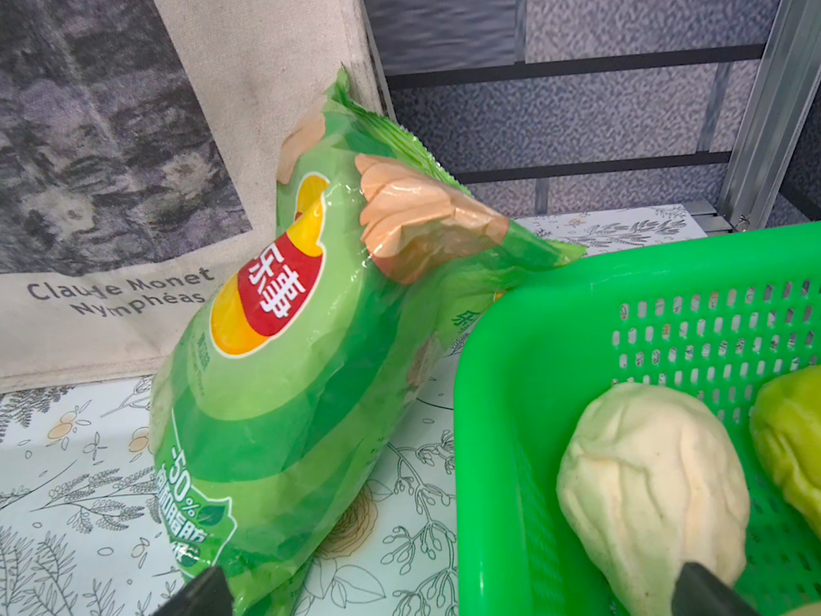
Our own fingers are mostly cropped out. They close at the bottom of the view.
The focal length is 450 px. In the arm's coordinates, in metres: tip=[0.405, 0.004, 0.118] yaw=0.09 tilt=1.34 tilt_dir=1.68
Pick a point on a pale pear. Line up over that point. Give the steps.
Pale pear: pixel (653, 492)
Going straight down, the gripper lands at: (452, 611)
Error right in the picture ≈ 0.062 m
Error up in the picture ≈ 0.040 m
Picture right, in the arm's axes = (cos(yaw), sin(yaw)) = (cos(0.09), sin(0.09)) = (0.996, 0.090)
Picture up, in the arm's axes = (-sin(yaw), cos(yaw)) = (-0.090, 0.996)
Move = error right * picture right + error up * picture up = 0.062 * (0.996, 0.090) + 0.040 * (-0.090, 0.996) = (0.058, 0.045) m
Target = tip + move = (0.405, 0.004) + (0.058, 0.045) = (0.463, 0.049) m
Distance to move = sqrt(0.058^2 + 0.045^2) = 0.073 m
Lined up before the move (within 0.02 m)? 0.073 >= 0.02, so no
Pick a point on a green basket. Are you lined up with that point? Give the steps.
Green basket: pixel (702, 254)
Going straight down, the gripper lands at: (452, 611)
Error right in the picture ≈ 0.096 m
Error up in the picture ≈ 0.111 m
Picture right, in the arm's axes = (cos(yaw), sin(yaw)) = (cos(0.09), sin(0.09)) = (0.996, 0.090)
Picture up, in the arm's axes = (-sin(yaw), cos(yaw)) = (-0.090, 0.996)
Move = error right * picture right + error up * picture up = 0.096 * (0.996, 0.090) + 0.111 * (-0.090, 0.996) = (0.086, 0.119) m
Target = tip + move = (0.405, 0.004) + (0.086, 0.119) = (0.491, 0.123) m
Distance to move = sqrt(0.086^2 + 0.119^2) = 0.147 m
Lined up (within 0.02 m)? 0.147 >= 0.02, so no
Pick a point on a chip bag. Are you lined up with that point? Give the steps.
Chip bag: pixel (283, 379)
Going straight down, the gripper lands at: (452, 611)
Error right in the picture ≈ -0.056 m
Error up in the picture ≈ 0.066 m
Picture right, in the arm's axes = (cos(yaw), sin(yaw)) = (cos(0.09), sin(0.09)) = (0.996, 0.090)
Picture up, in the arm's axes = (-sin(yaw), cos(yaw)) = (-0.090, 0.996)
Move = error right * picture right + error up * picture up = -0.056 * (0.996, 0.090) + 0.066 * (-0.090, 0.996) = (-0.062, 0.061) m
Target = tip + move = (0.405, 0.004) + (-0.062, 0.061) = (0.343, 0.065) m
Distance to move = sqrt((-0.062)^2 + 0.061^2) = 0.087 m
Lined up (within 0.02 m)? 0.087 >= 0.02, so no
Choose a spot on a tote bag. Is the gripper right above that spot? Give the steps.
Tote bag: pixel (3, 135)
Going straight down, the gripper lands at: (452, 611)
Error right in the picture ≈ -0.198 m
Error up in the picture ≈ 0.166 m
Picture right, in the arm's axes = (cos(yaw), sin(yaw)) = (cos(0.09), sin(0.09)) = (0.996, 0.090)
Picture up, in the arm's axes = (-sin(yaw), cos(yaw)) = (-0.090, 0.996)
Move = error right * picture right + error up * picture up = -0.198 * (0.996, 0.090) + 0.166 * (-0.090, 0.996) = (-0.212, 0.148) m
Target = tip + move = (0.405, 0.004) + (-0.212, 0.148) = (0.193, 0.152) m
Distance to move = sqrt((-0.212)^2 + 0.148^2) = 0.259 m
Lined up (within 0.02 m)? 0.259 >= 0.02, so no
